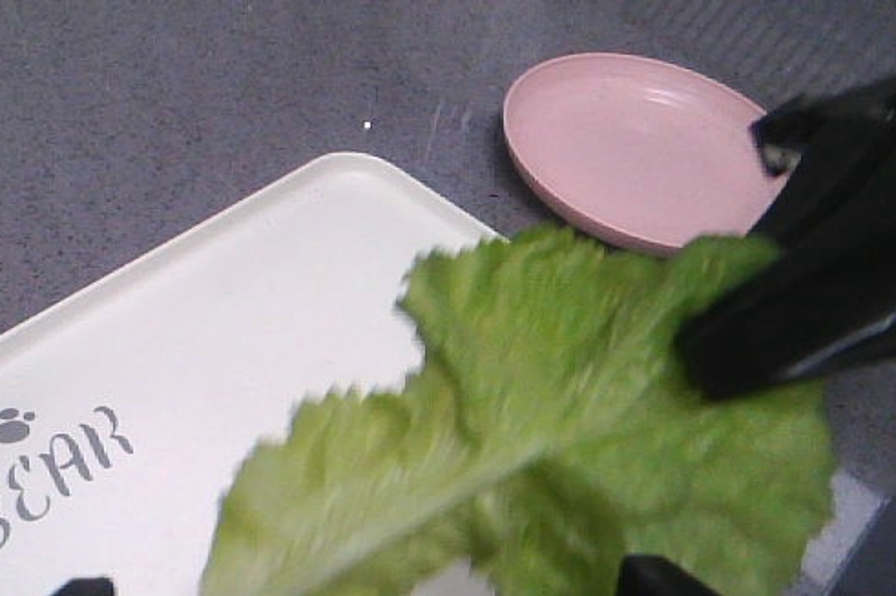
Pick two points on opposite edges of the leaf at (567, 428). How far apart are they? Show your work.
Real size ≈ 12.7 cm
Endpoints: (284, 438), (826, 420)
Size in pixels = √((826 − 284)² + (438 − 420)²) = 542 px
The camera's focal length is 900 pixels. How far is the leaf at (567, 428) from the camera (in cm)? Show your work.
Distance = focal length × real size / size in pixels = 900 × 12.7 / 542 = 21.1 cm
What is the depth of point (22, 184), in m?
0.511
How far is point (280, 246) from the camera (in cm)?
49.8
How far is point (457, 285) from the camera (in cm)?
22.9
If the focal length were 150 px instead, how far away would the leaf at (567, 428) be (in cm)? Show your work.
Distance = focal length × real size / size in pixels = 150 × 12.7 / 542 = 3.5 cm
